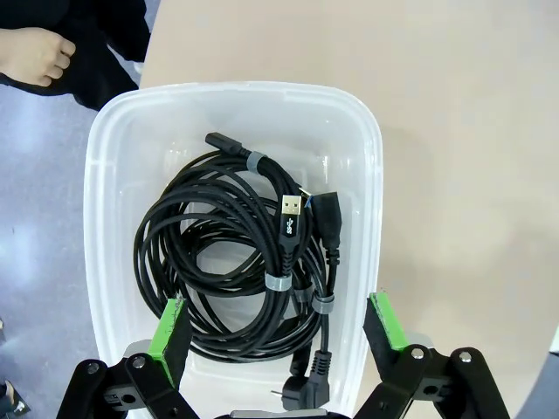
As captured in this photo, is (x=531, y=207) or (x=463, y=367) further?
(x=531, y=207)

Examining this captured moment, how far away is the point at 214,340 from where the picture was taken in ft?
0.97

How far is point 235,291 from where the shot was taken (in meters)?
0.26

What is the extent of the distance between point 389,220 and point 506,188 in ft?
0.50

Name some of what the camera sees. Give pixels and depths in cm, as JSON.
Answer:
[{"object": "bin", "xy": [109, 148], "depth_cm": 21.7}]

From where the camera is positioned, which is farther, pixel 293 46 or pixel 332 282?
pixel 293 46

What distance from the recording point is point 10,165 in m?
1.31

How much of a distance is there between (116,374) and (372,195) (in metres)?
0.17

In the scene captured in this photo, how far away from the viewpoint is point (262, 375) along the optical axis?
1.074ft

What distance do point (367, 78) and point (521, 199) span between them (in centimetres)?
22.9

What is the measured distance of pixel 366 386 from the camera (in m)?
0.33

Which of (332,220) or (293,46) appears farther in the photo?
(293,46)

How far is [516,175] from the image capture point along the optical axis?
0.958 ft

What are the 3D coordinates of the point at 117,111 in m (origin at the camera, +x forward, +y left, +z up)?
(0.202, 0.117, 0.076)

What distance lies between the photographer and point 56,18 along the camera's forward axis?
362mm

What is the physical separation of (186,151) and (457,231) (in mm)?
296

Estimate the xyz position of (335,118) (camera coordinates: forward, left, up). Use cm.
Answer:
(20.8, -4.0, 6.7)

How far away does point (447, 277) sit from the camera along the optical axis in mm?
311
